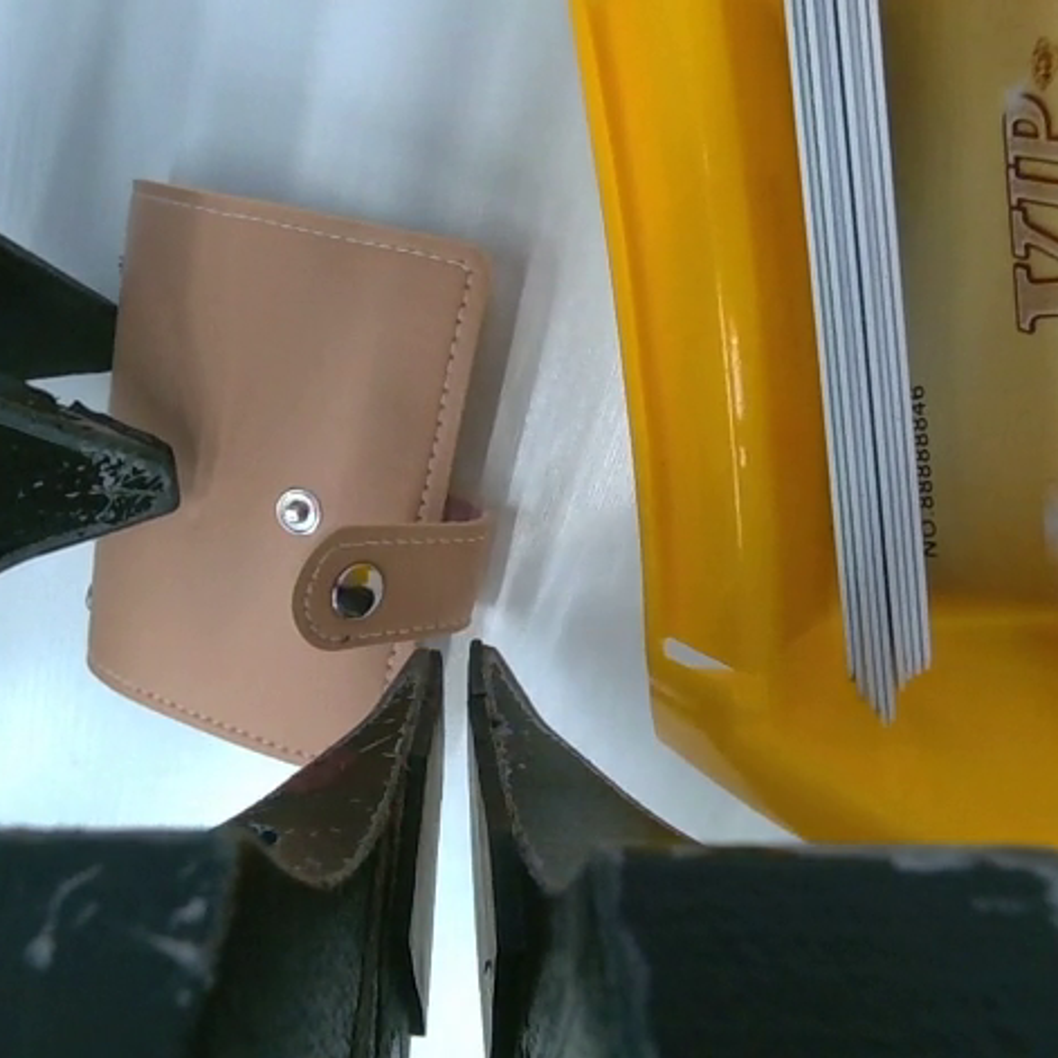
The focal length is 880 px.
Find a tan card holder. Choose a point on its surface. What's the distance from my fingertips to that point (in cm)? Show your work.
Where the fingertips would meet: at (456, 666), depth ≈ 14.9 cm
Tan card holder: at (295, 342), depth ≈ 16.0 cm
Forward = object depth - fingertip depth = 16.0 - 14.9 = 1.1 cm
Right of the fingertips ≈ -3.0 cm
Down from the fingertips ≈ -5.7 cm
Straight-line distance = √(forward² + right² + down²) = √(1.1² + (-3.0)² + (-5.7)²) = 6.5 cm
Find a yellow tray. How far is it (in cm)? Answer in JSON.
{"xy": [1045, 731], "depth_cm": 9.4}
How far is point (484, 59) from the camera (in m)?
0.15
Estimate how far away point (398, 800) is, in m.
0.09
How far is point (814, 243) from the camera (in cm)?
8.8
